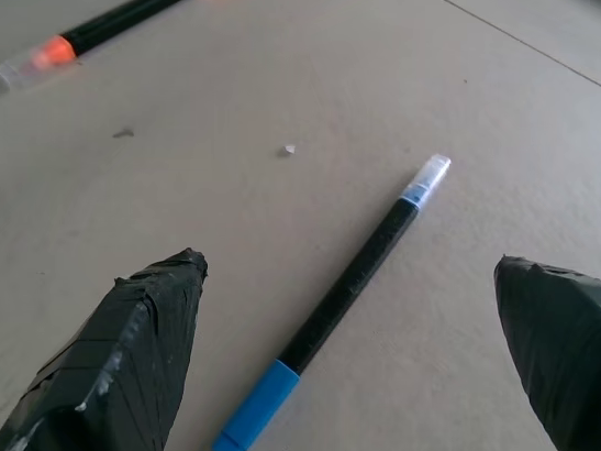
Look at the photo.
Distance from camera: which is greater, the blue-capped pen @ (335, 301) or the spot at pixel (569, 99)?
The spot at pixel (569, 99)
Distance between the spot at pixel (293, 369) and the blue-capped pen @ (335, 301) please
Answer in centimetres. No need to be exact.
3 cm
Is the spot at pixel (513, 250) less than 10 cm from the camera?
No
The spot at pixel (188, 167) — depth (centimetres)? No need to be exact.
18 cm
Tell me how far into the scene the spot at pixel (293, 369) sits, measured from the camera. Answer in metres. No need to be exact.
0.14 m
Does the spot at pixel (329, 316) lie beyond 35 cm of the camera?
No
